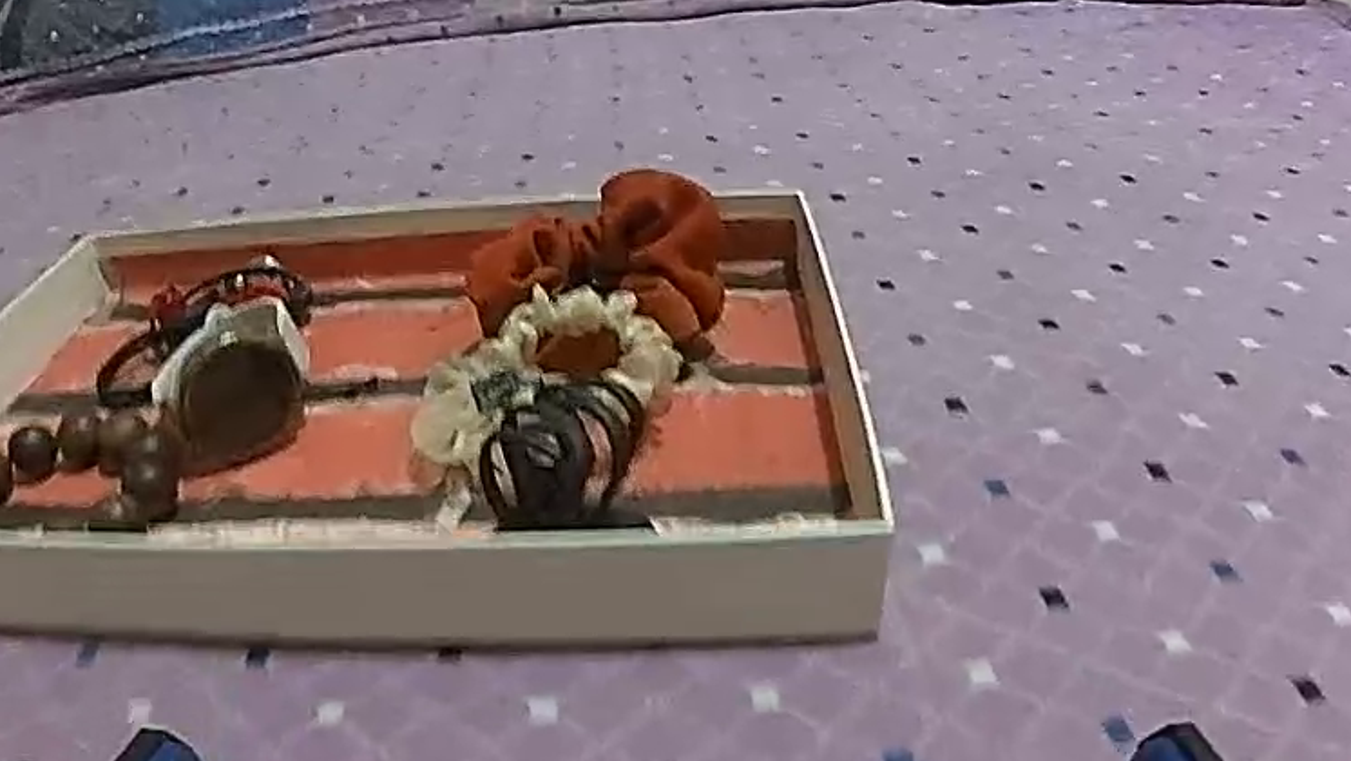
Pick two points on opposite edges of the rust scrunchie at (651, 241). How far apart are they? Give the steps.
True span ~ 8.1 cm
Edge pixels: (488, 246), (719, 263)
Span in pixels = sqrt((719 - 488)**2 + (263 - 246)**2) = 232 px
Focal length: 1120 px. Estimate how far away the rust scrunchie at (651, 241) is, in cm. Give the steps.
Distance from the camera = focal length * true span / span in pixels = 1120 * 8.1 / 232 = 39.1 cm
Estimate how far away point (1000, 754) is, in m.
0.235
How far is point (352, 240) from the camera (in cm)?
47.6
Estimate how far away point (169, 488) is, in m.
0.335
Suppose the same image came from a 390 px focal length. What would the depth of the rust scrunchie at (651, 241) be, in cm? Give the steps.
Distance from the camera = focal length * true span / span in pixels = 390 * 8.1 / 232 = 13.6 cm
